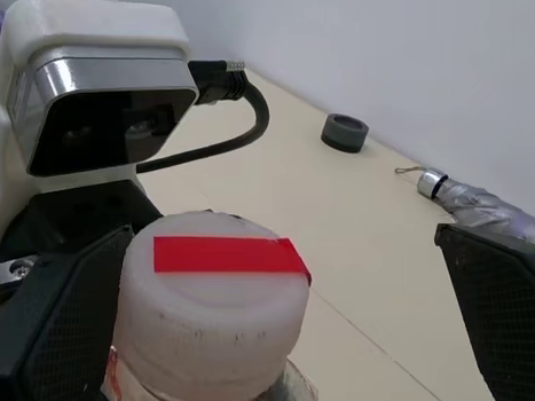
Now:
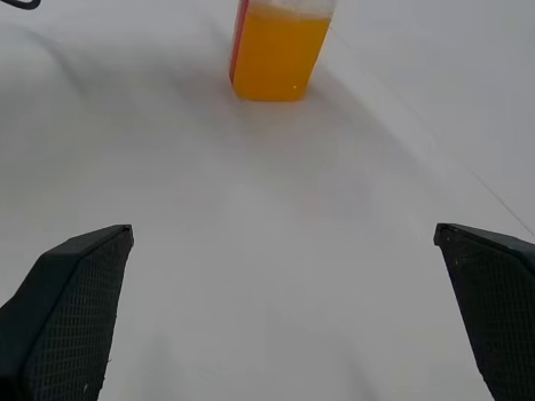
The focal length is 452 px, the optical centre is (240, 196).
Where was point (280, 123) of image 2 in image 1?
hidden
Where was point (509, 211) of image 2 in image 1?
hidden
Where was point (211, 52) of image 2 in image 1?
hidden
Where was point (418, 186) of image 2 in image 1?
hidden
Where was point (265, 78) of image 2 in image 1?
hidden
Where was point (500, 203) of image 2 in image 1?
hidden
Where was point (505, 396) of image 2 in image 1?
on the gripper
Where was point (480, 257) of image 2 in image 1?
on the gripper
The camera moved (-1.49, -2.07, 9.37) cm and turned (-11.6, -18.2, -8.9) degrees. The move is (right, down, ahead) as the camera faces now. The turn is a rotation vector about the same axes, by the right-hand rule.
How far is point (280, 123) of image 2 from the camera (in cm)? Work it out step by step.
Same point in image 1: hidden, so can't triangulate
Depth: about 31.2 cm
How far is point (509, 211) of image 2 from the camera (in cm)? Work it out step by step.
Same point in image 1: hidden, so can't triangulate
Depth: about 28.8 cm
